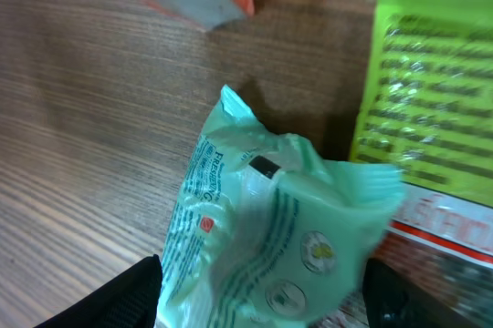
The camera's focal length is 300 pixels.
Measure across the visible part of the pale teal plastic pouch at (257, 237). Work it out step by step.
Real span ≈ 6.8 cm
Edge pixels: (178, 200), (356, 285)
Span in the image = √((356 − 178)² + (285 − 200)²) = 197 px
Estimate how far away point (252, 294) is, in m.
0.092
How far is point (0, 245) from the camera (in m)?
0.204
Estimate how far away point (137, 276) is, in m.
0.079
